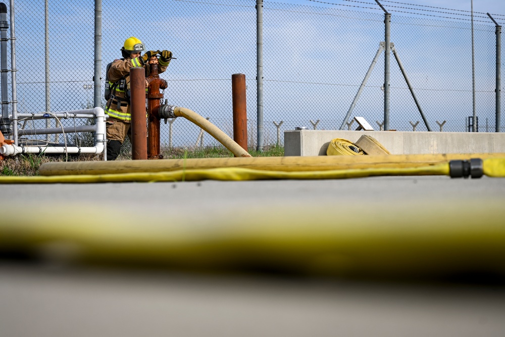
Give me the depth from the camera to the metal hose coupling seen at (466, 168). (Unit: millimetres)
4860 millimetres.
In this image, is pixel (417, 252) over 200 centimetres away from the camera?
Yes.
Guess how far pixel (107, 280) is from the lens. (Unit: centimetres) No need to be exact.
477 centimetres.
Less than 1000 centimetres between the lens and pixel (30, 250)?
Yes.
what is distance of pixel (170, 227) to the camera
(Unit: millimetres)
4738 millimetres.
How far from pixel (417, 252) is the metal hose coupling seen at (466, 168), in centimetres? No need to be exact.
64 centimetres.
